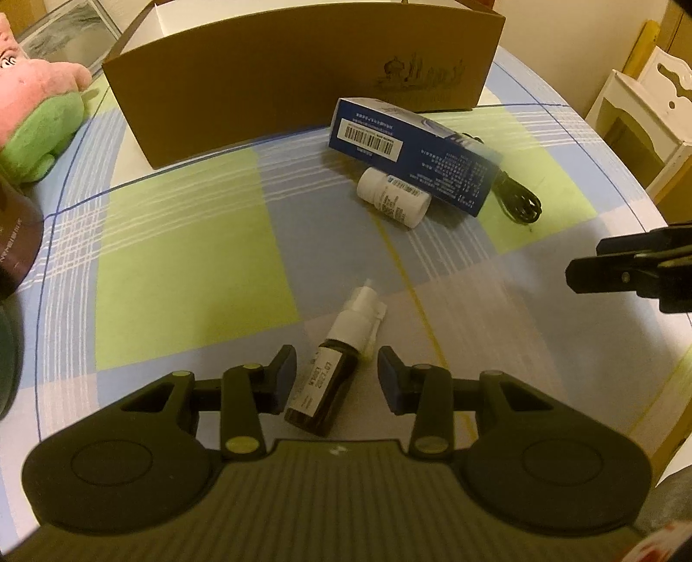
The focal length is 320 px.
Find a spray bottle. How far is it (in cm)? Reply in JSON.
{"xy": [321, 384], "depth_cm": 15.1}
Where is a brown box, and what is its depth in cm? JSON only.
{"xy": [302, 82], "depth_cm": 22.9}
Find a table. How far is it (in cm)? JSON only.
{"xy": [182, 259], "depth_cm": 21.2}
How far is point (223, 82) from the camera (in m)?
0.206
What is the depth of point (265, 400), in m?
0.096
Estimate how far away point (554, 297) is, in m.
0.200
